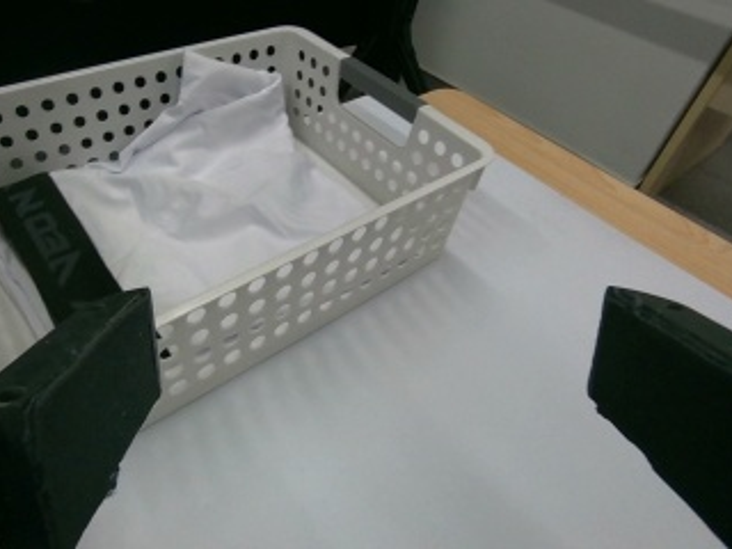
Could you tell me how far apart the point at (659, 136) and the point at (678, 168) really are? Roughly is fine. 24 centimetres
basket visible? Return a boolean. true
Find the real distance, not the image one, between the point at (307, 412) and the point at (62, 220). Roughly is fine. 18 centimetres
